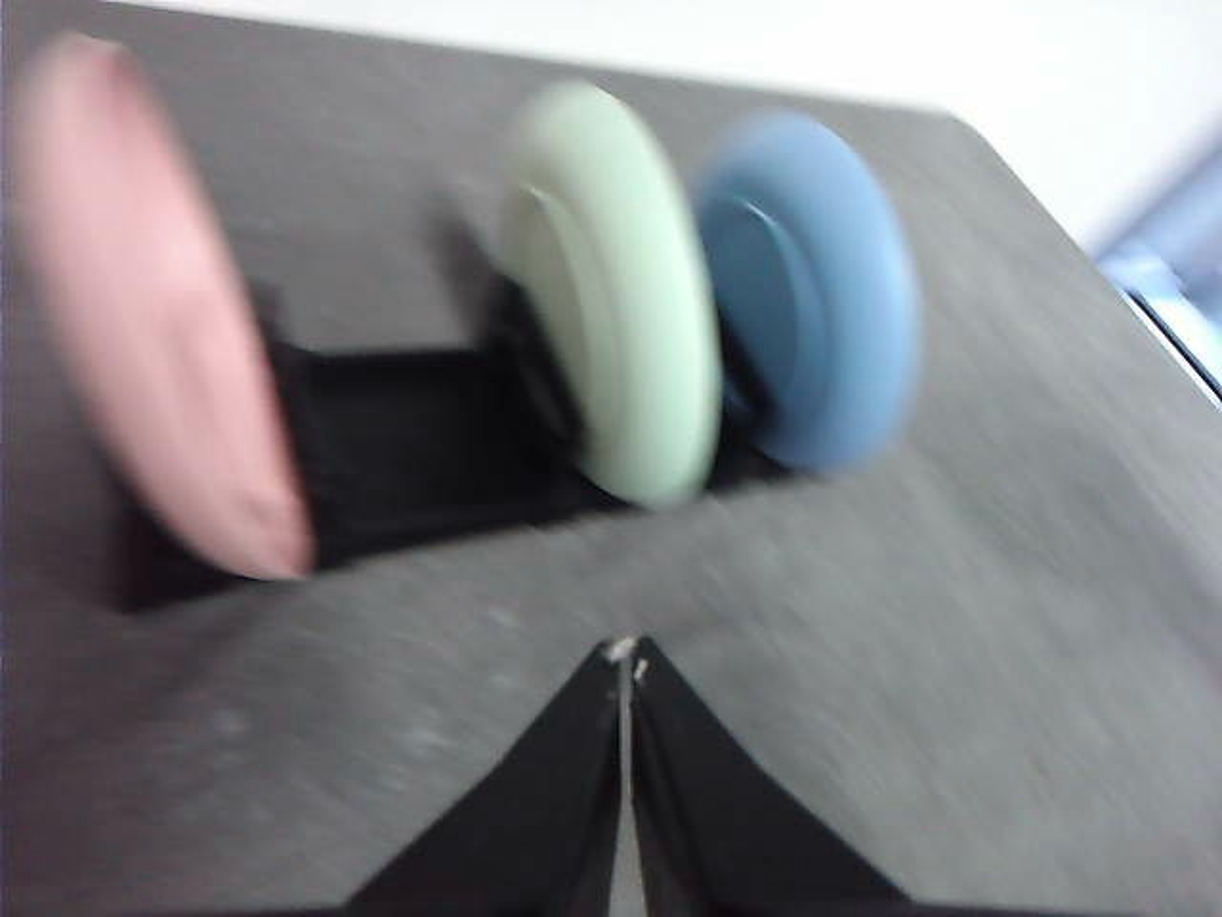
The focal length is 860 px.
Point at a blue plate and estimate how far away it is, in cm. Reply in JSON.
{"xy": [812, 276], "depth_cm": 39.7}
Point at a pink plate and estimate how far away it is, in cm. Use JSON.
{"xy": [128, 256], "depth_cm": 23.9}
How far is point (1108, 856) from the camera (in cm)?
48.2
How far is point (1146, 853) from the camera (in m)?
0.496
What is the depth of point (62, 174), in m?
0.236
